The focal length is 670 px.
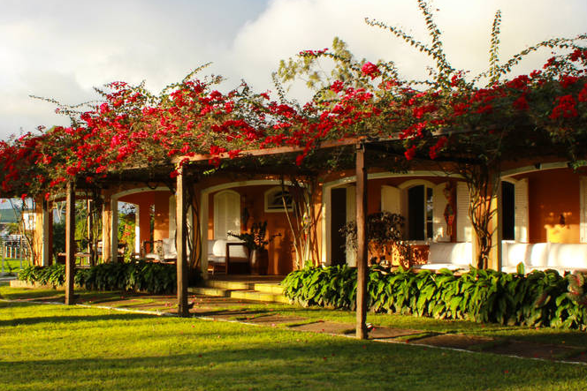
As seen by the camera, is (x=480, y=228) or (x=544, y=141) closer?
(x=544, y=141)

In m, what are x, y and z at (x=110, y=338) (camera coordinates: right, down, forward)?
(-2.26, 1.76, 8.19)

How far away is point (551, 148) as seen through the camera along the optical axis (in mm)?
9317

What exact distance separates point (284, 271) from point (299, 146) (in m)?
7.82

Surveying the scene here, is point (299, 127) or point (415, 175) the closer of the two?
point (299, 127)

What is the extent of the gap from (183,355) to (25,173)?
22.3ft

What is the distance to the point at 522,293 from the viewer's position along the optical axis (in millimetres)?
8849

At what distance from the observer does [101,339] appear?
26.7ft

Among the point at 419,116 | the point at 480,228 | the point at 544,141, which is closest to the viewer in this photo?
the point at 419,116

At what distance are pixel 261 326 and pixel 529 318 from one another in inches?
137

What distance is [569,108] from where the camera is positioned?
239 inches

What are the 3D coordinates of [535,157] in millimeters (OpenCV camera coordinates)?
(3619, -569, 10180)

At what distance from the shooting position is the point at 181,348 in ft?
24.5

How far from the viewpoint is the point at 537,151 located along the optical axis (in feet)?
31.5

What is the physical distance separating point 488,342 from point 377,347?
1276 mm

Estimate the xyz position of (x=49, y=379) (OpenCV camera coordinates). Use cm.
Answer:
(-218, 165, 592)

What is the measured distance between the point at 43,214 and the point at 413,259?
9.95 m

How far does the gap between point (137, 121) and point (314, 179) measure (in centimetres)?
377

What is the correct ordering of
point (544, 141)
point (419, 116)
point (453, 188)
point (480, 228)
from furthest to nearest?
point (453, 188) → point (480, 228) → point (544, 141) → point (419, 116)

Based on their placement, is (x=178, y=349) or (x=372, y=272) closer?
(x=178, y=349)

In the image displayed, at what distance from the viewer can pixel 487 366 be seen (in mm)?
6315

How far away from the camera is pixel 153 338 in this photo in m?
8.15

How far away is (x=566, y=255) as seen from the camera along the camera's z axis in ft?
35.1
